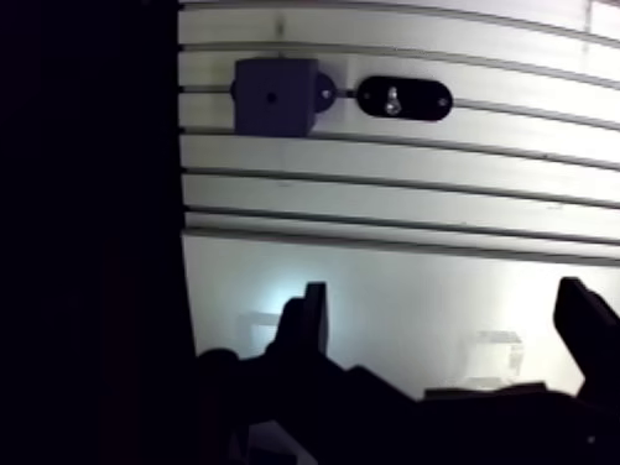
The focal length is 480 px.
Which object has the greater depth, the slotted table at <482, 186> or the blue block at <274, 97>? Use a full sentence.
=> In terms of distance to the camera, between the slotted table at <482, 186> and the blue block at <274, 97> the larger belongs to the slotted table.
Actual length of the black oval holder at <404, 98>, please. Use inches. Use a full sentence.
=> The overall length of the black oval holder at <404, 98> works out to 4.4 inches.
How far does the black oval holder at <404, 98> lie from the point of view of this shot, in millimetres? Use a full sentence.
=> From the lens, the black oval holder at <404, 98> is about 496 millimetres away.
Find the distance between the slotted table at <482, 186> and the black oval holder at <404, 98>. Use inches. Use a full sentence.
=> The estimated distance from the black oval holder at <404, 98> to the slotted table at <482, 186> is 5.5 inches.
